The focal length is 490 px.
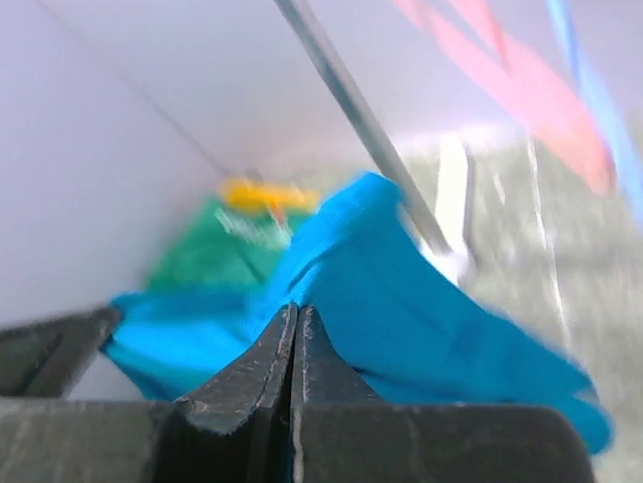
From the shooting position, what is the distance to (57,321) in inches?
11.49

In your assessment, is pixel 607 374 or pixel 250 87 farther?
pixel 250 87

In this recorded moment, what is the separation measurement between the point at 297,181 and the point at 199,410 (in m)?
0.866

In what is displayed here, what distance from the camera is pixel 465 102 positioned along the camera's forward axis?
69.7 centimetres

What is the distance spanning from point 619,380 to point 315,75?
1.813 ft

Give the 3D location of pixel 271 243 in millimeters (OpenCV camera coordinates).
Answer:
(-82, 3, 803)

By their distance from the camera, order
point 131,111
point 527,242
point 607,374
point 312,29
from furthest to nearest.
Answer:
point 131,111, point 527,242, point 607,374, point 312,29

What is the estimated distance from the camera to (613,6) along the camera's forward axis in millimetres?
524

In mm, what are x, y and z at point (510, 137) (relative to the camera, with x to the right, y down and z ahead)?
(269, -148, 701)

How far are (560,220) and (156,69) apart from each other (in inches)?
25.76

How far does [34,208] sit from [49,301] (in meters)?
0.140

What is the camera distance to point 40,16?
738mm

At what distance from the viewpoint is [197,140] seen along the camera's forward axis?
0.948 meters

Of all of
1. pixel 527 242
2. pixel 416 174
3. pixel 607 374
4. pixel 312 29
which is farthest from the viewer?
pixel 416 174

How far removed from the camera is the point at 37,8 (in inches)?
28.95

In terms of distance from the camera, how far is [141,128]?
86.4 cm

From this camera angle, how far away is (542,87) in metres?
0.633

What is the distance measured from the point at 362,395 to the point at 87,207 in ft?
2.621

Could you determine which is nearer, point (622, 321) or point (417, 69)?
point (622, 321)

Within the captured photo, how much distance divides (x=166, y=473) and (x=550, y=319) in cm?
56.7

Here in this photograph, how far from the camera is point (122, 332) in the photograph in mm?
299

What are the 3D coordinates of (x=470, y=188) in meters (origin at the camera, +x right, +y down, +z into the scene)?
(0.209, -0.074, 0.687)

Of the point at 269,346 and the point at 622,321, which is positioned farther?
the point at 622,321
